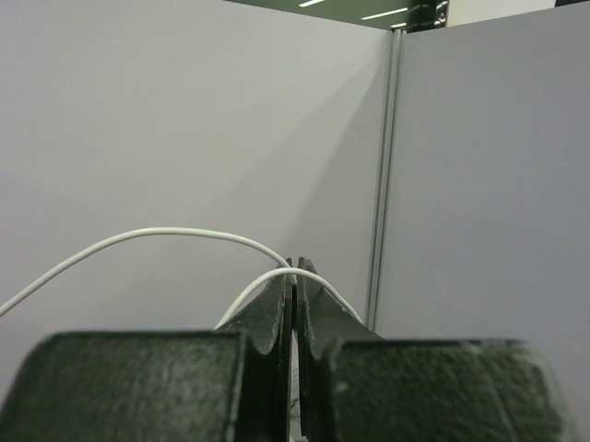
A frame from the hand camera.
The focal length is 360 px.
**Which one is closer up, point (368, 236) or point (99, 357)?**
point (99, 357)

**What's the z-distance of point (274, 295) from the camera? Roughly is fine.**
10 centimetres

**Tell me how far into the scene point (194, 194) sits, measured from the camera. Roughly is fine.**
70 centimetres

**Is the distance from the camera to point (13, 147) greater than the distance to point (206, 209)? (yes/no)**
no

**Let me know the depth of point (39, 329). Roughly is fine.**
59 centimetres

